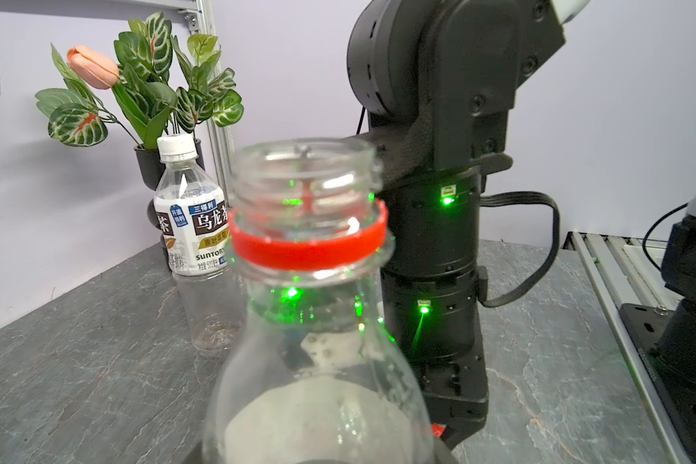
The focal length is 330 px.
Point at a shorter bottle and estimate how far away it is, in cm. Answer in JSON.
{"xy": [188, 201], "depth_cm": 28.6}
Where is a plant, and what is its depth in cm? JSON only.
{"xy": [158, 109], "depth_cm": 39.2}
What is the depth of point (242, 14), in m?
0.647
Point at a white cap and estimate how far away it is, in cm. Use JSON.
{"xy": [175, 146], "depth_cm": 27.9}
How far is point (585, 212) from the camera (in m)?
0.562
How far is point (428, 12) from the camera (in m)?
0.118
